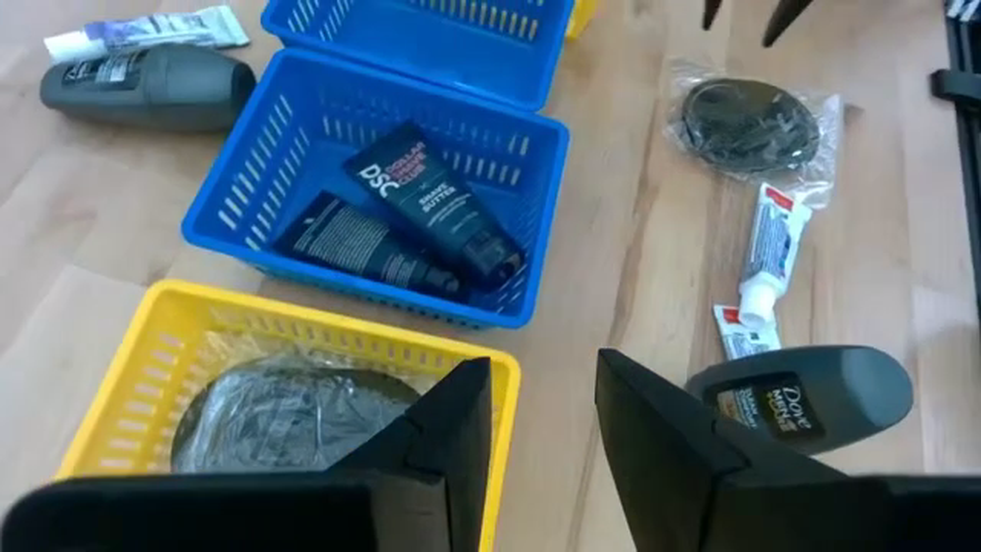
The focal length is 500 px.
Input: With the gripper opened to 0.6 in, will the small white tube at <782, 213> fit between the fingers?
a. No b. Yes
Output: a. No
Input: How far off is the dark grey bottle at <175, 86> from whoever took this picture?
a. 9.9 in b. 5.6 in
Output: a. 9.9 in
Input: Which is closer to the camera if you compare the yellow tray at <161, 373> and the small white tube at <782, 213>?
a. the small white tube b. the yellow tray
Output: b. the yellow tray
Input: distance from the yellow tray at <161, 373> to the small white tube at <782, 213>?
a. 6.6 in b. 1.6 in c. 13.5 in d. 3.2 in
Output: c. 13.5 in
